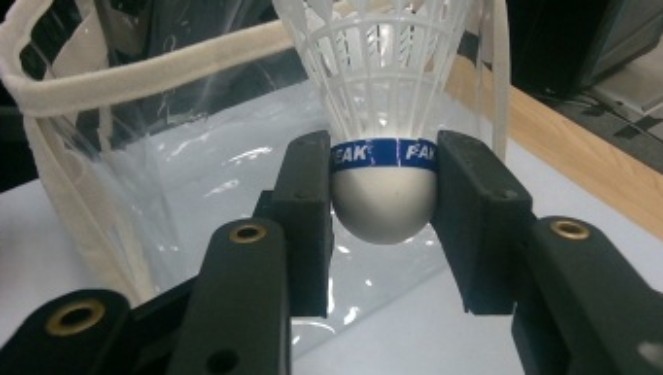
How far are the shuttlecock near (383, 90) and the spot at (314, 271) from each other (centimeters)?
around 4.6 cm
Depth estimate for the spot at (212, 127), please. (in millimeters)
around 420 mm
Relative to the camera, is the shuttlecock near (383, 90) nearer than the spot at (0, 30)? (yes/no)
yes
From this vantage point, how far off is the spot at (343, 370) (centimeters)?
around 27.5 cm
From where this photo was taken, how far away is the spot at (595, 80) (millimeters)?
around 1528 mm
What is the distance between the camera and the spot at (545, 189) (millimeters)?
around 367 mm
